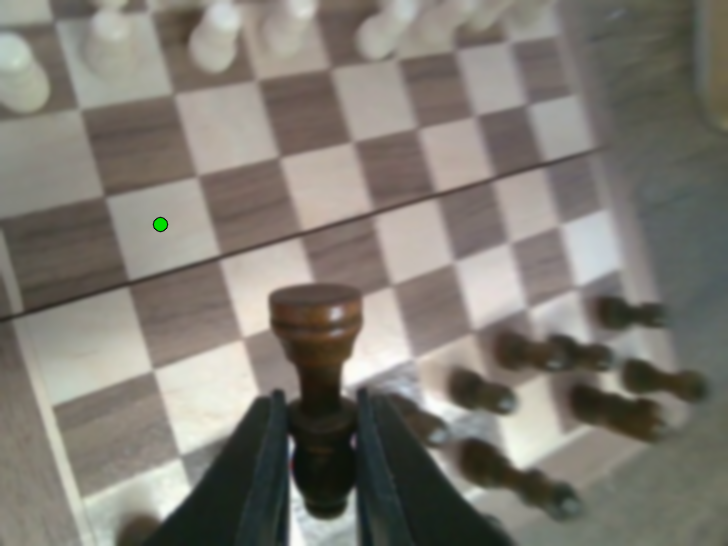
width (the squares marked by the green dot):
30 mm
